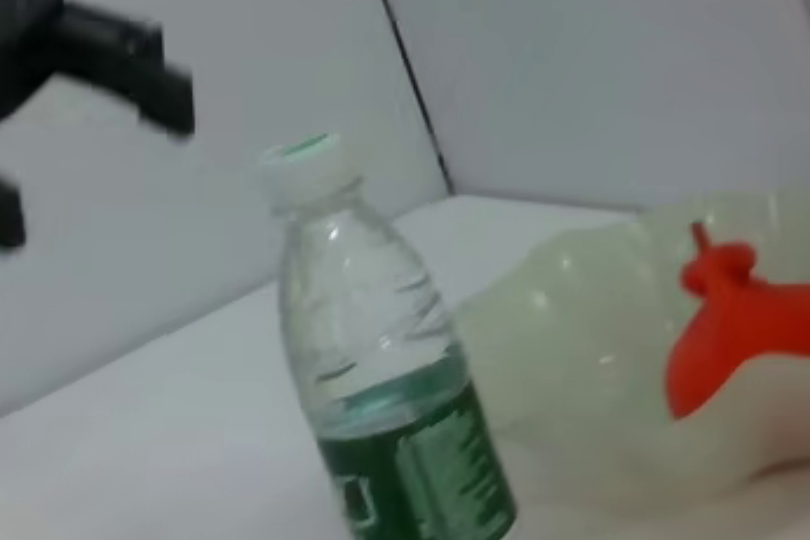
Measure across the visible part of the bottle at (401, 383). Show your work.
Actual span ≈ 5.9 cm
Edges: (306, 416), (466, 361)
Span in the image = √((466 − 306)² + (416 − 361)²) = 169 px
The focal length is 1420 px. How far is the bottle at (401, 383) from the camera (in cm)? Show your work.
Distance from the camera = focal length × actual span ÷ span in the image = 1420 × 5.9 ÷ 169 = 49.6 cm
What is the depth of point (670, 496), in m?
0.517
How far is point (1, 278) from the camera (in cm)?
92.8
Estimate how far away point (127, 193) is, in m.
0.963
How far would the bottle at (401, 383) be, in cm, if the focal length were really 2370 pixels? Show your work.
Distance from the camera = focal length × actual span ÷ span in the image = 2370 × 5.9 ÷ 169 = 82.7 cm
